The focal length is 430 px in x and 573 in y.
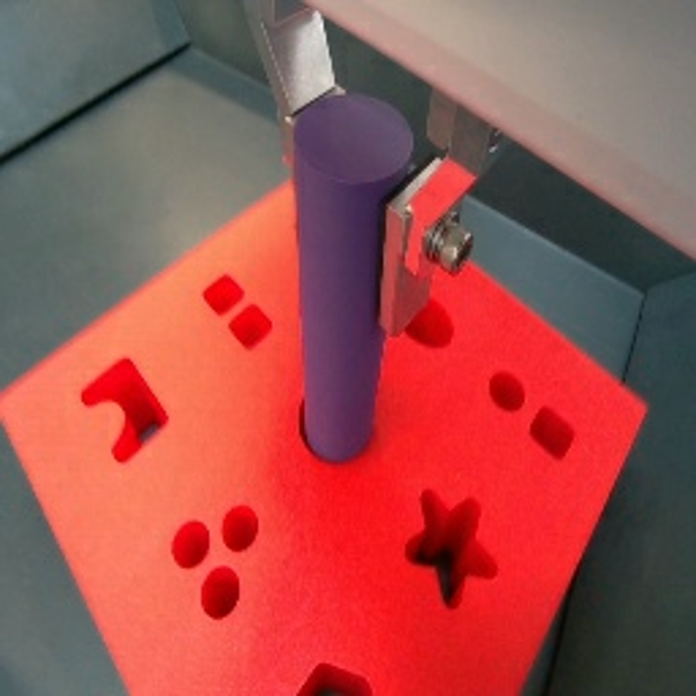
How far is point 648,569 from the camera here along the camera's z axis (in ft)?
0.648

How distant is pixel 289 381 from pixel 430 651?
0.359ft

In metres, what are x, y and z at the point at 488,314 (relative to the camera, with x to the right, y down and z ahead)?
(0.084, -0.014, 0.239)

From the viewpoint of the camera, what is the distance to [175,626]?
16.1cm

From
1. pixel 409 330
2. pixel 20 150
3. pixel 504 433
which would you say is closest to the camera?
pixel 504 433

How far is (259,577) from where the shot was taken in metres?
0.170

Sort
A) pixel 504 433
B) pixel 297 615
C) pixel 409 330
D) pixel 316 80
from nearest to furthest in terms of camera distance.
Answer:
pixel 316 80, pixel 297 615, pixel 504 433, pixel 409 330

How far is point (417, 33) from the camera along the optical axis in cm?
7.7

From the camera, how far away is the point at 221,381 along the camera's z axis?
0.213m

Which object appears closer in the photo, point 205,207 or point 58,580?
point 58,580

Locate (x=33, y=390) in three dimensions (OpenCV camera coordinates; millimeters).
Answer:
(-151, 16, 207)

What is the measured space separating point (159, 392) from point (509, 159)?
0.927 feet

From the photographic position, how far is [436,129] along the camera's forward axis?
0.388 feet

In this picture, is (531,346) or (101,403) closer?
(101,403)

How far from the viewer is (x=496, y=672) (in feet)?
0.514

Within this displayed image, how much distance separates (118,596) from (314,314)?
4.53 inches

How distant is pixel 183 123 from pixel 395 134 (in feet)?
1.160

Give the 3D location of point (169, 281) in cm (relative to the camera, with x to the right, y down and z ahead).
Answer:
(-9.8, -2.9, 24.4)

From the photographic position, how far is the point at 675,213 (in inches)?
2.42

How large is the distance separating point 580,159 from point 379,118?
0.068 m

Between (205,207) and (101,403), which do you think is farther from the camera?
(205,207)

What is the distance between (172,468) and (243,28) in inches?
14.11

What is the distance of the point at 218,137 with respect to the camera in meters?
0.399
